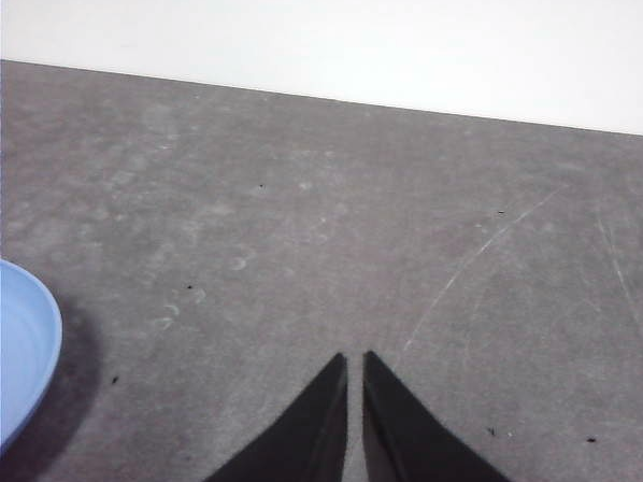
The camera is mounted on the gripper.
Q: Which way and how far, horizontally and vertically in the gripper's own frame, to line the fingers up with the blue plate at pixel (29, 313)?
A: left by 0.176 meters; down by 0.055 meters
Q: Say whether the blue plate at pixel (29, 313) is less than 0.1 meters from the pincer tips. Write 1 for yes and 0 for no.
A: 0
